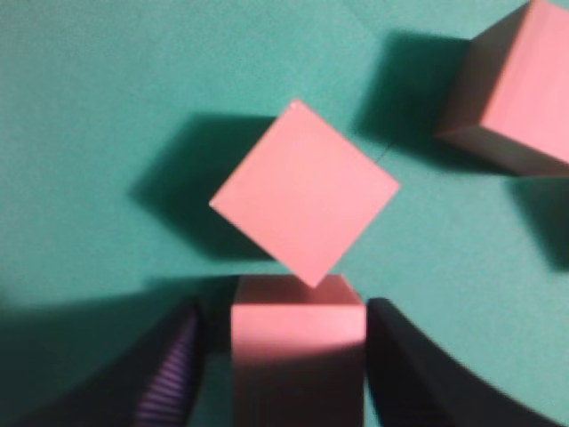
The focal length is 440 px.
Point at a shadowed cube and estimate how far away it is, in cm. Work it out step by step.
Location: (305, 191)
Endpoints: (251, 150), (356, 237)
Size in the image = √((356 - 251)² + (237 - 150)²) = 136 px
Real size ≈ 3.1 cm
Distance = focal length × real size / size in the image = 440 × 3.1 / 136 = 10.0 cm
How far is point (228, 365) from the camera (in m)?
0.127
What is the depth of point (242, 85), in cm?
12.7
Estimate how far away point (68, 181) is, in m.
0.126
